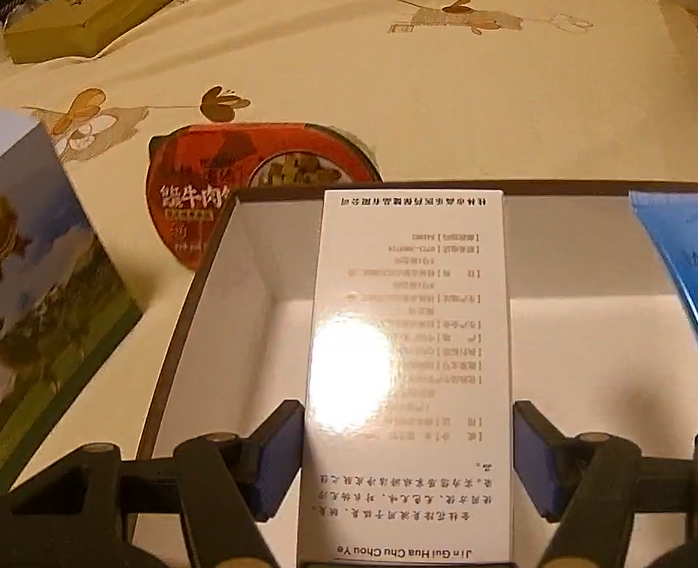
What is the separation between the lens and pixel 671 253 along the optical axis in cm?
17.2

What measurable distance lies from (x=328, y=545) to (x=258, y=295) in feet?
0.96

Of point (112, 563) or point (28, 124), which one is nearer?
point (112, 563)

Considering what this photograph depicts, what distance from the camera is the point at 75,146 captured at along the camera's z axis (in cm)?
68.0

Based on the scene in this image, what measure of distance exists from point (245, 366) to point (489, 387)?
270 millimetres

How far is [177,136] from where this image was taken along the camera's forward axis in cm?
42.5

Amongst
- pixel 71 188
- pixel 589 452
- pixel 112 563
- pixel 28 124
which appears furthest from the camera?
pixel 71 188

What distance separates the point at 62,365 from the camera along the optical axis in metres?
0.39

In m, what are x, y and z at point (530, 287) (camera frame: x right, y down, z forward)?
(0.135, 0.002, 0.402)

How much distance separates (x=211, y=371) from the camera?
1.077 ft

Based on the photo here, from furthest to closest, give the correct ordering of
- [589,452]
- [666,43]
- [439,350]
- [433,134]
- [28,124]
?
[666,43] → [433,134] → [28,124] → [439,350] → [589,452]

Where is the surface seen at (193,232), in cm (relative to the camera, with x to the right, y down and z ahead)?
(-13.3, -4.3, 46.4)

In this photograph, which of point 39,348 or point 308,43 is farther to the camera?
point 308,43

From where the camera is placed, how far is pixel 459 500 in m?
0.13

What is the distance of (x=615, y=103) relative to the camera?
58.3cm

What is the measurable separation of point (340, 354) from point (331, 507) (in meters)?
0.04

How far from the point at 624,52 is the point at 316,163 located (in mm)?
529

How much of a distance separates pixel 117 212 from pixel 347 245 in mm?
478

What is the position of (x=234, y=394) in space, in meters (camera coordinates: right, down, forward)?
(-0.077, 0.073, 0.363)

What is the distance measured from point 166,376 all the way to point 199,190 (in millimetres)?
202

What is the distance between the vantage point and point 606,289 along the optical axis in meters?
0.39

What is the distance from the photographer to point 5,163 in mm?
306

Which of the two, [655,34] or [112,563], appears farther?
[655,34]
